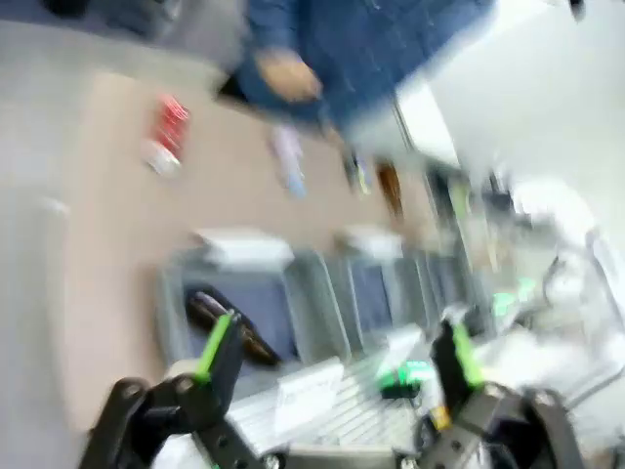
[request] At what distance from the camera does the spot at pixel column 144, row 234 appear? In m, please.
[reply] 0.524 m
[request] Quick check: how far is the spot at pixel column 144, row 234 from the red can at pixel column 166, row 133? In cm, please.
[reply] 19.9 cm
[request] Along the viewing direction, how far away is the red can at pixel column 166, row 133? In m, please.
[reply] 0.594 m
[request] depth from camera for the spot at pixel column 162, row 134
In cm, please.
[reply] 59.2 cm
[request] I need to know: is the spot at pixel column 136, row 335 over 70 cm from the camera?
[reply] no
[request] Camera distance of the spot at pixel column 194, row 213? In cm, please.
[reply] 60.8 cm
